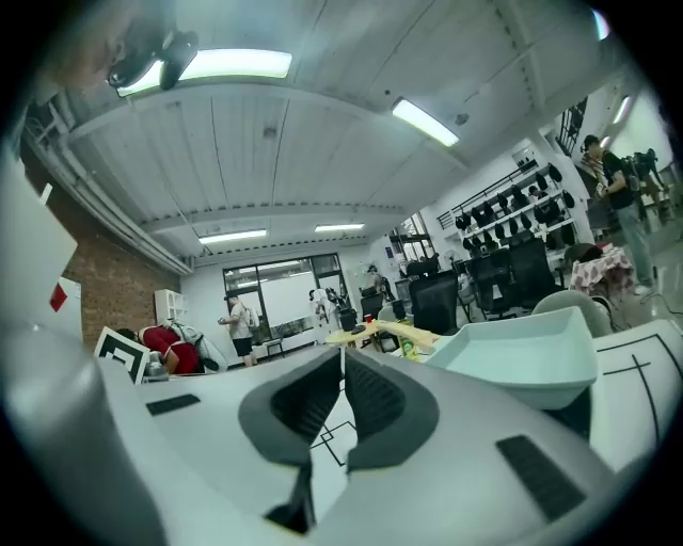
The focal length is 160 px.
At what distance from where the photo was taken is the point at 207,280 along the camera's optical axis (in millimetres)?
3294

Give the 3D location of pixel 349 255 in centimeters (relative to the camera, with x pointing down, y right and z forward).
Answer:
(-47.6, 27.4, 496.7)

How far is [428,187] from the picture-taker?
3158 millimetres

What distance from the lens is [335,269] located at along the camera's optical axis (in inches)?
193.65

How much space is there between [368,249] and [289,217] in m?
3.128

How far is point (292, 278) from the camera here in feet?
14.231

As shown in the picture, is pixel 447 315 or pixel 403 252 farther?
pixel 403 252

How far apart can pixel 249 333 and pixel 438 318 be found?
3020mm

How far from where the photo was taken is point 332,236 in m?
4.600

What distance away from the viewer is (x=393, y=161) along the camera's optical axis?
222.5 cm

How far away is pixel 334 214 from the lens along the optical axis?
311.2cm

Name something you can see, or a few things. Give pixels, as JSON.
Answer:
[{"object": "pan", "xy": [522, 358]}]

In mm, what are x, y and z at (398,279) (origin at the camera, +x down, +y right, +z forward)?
(297, 1855, 4986)

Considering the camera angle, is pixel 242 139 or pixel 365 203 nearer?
pixel 242 139

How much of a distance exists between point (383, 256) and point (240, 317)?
14.309 ft

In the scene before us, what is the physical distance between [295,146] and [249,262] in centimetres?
325.3

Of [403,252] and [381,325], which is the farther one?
[403,252]

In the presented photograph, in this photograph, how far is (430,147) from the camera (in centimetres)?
182.2
